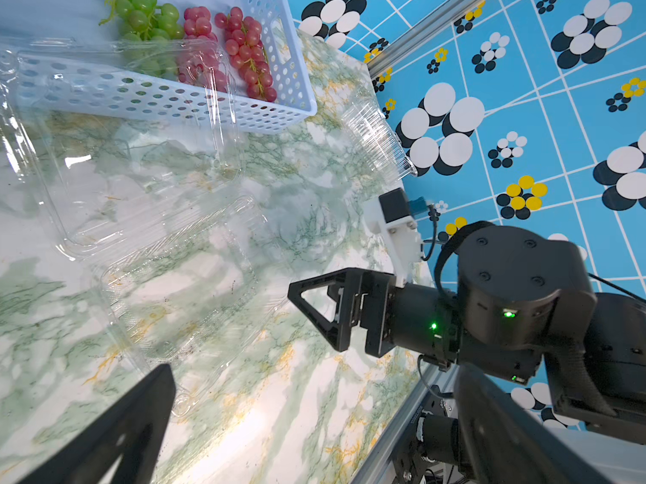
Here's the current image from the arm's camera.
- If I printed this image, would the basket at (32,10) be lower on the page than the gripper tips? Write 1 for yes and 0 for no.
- 0
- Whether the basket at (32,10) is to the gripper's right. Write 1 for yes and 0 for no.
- 0
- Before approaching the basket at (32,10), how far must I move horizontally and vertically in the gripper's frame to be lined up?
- left 10.1 in, up 5.0 in
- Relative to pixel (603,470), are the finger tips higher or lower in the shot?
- higher
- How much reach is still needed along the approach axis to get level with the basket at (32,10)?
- 10.0 in
